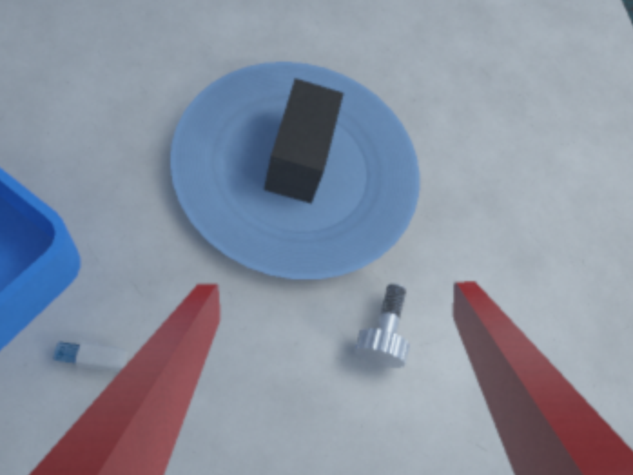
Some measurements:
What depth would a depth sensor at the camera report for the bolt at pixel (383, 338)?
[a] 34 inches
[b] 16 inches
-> b
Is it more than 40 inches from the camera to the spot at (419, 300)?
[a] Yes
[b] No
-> b
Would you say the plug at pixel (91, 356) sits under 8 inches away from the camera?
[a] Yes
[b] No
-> b
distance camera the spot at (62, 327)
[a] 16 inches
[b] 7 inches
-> a
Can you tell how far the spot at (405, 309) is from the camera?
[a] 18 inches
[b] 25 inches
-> a
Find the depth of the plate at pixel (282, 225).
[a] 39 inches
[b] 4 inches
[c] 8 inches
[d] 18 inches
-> d
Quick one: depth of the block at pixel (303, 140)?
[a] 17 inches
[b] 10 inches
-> a
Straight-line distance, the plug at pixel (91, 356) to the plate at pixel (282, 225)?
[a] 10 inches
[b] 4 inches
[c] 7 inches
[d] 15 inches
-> c
